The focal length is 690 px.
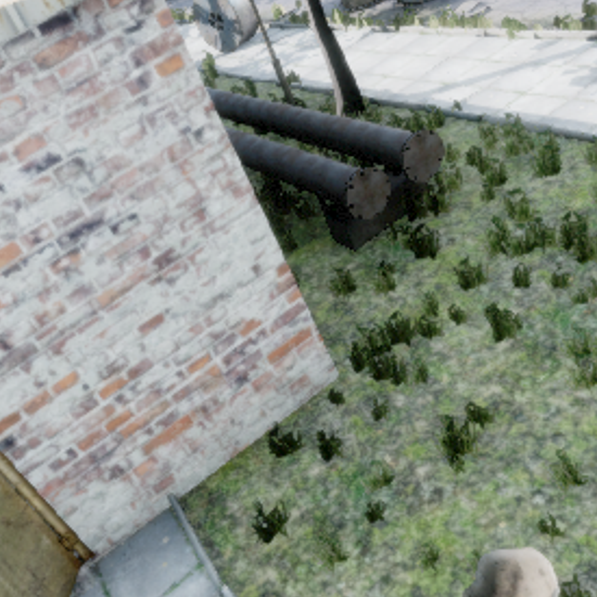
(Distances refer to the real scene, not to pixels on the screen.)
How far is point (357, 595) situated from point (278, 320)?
2.95 metres

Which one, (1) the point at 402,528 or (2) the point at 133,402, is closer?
(1) the point at 402,528

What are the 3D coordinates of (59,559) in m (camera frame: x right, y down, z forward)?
(-2.50, 2.72, 7.17)

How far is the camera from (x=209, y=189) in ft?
22.3

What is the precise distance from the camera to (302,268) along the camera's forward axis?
1076 cm

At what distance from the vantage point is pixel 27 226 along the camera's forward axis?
6.00 meters

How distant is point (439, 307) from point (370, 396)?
5.26ft

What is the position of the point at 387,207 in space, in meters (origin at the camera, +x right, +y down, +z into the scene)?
(1.34, -1.39, 10.63)

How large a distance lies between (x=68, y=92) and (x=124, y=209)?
115cm

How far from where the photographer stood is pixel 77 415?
6872 millimetres

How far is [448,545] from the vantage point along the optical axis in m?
6.26

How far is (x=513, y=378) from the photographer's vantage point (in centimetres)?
750

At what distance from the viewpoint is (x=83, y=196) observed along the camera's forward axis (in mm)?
6170

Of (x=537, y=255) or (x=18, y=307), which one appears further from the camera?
(x=537, y=255)

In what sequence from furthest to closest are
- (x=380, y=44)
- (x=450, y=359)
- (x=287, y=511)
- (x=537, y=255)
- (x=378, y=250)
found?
(x=380, y=44), (x=378, y=250), (x=537, y=255), (x=450, y=359), (x=287, y=511)

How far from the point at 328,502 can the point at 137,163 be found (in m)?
3.84

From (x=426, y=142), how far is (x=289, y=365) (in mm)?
4012

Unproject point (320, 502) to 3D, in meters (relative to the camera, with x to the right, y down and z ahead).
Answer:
(0.21, 2.09, 7.14)

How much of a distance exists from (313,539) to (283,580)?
1.60 ft

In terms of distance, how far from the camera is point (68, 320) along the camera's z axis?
21.3ft

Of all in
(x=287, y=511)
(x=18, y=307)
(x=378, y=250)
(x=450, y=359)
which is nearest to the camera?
(x=18, y=307)

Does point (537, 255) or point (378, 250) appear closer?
point (537, 255)

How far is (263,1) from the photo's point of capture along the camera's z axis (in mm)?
27158
